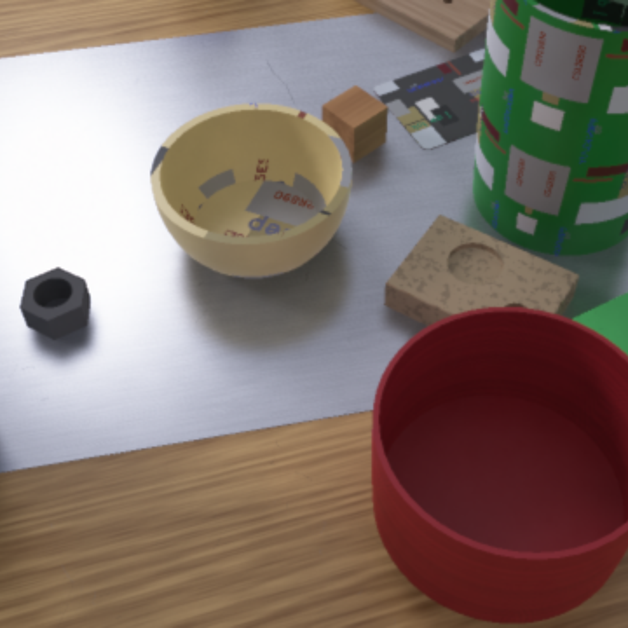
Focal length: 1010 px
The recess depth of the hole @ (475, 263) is 3 millimetres.
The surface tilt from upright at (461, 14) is 90 deg.
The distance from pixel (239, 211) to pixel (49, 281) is 92 millimetres.
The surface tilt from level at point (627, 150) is 88 deg.
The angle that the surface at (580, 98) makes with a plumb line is 1 deg.
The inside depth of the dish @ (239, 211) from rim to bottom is 34 millimetres.
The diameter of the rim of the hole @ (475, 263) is 24 millimetres.
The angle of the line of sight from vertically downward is 38 deg.
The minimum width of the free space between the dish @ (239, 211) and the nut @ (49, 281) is 40 millimetres.
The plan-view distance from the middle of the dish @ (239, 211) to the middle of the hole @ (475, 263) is 102 millimetres.
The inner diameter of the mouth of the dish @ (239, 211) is 78 millimetres.
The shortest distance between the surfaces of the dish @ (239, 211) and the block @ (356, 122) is 19 millimetres.
